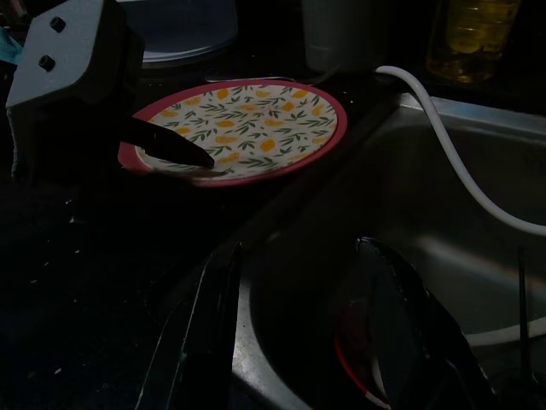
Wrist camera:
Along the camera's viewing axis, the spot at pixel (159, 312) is 188 mm out.
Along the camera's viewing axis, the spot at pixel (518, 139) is 362 mm out.
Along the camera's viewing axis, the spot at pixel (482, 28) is 376 mm out.
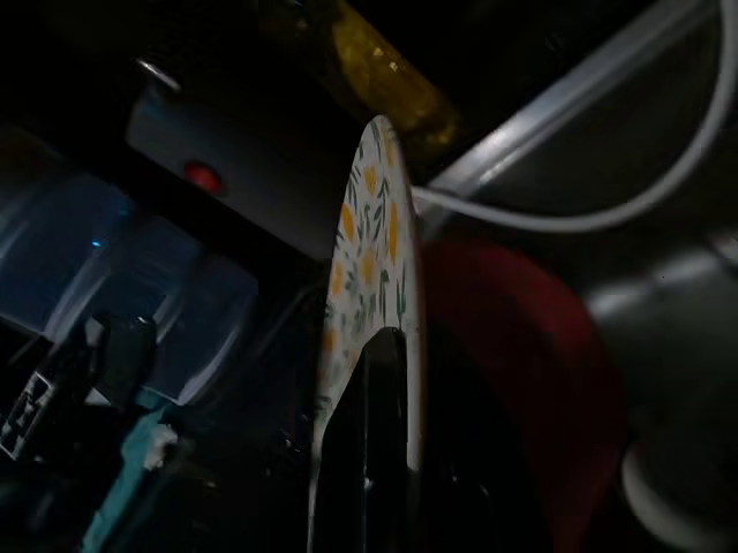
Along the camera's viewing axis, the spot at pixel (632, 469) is 298 mm out.
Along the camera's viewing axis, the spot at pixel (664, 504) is 271 mm out.
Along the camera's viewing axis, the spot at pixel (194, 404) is 572 mm out.
